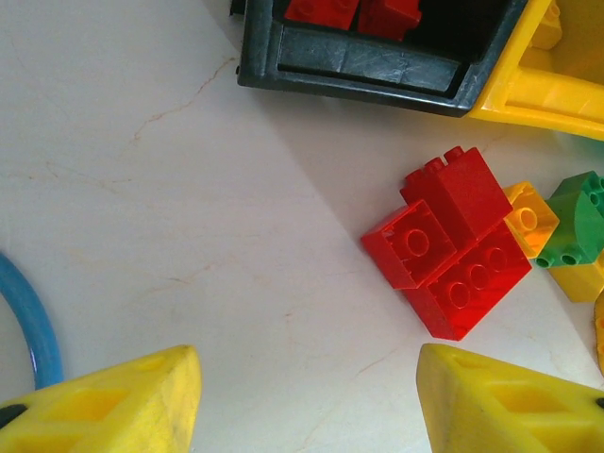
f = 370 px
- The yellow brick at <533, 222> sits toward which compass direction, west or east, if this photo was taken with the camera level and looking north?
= east
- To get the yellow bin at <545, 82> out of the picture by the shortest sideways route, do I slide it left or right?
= right
